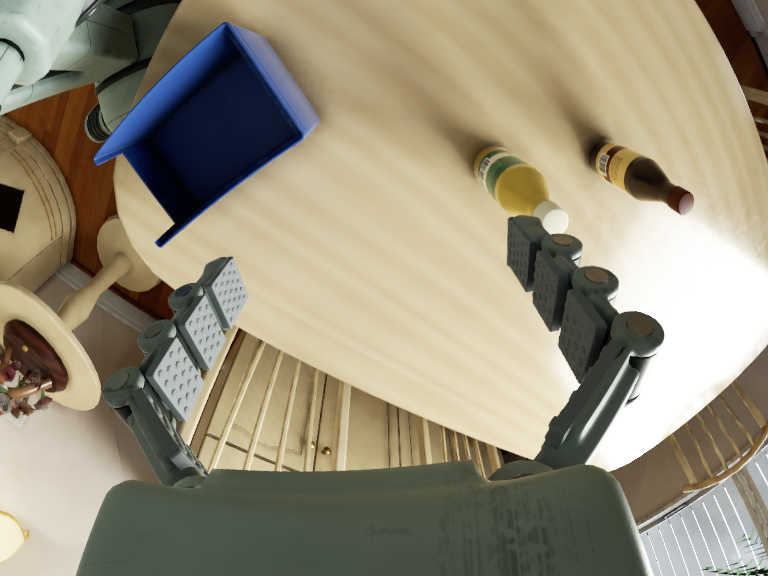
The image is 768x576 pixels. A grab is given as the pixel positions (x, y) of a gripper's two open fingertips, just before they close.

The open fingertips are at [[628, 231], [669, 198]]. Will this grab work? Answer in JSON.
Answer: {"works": false, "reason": "finger_hits_object"}

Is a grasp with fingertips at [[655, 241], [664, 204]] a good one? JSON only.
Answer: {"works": false, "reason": "finger_hits_object"}

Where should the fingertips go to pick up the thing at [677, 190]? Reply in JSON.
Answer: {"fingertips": [[663, 212], [669, 174]]}

